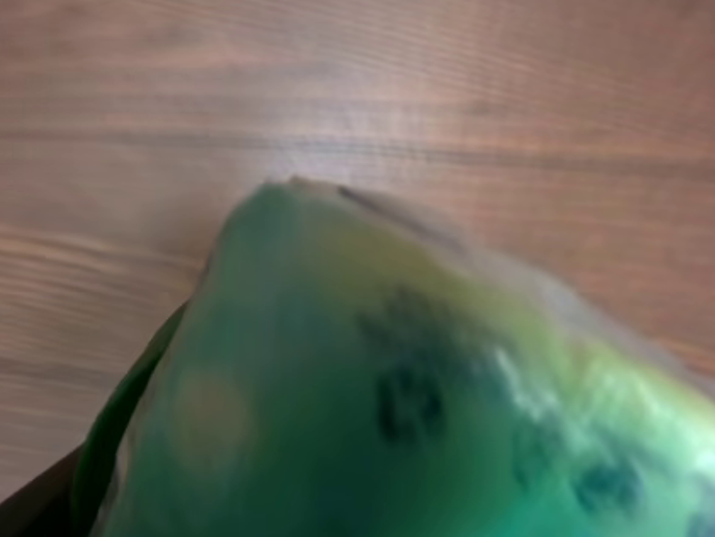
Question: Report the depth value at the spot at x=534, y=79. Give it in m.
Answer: 0.33 meters

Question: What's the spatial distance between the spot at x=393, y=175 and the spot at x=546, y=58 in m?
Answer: 0.11 meters

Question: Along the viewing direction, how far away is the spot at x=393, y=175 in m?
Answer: 0.32 meters

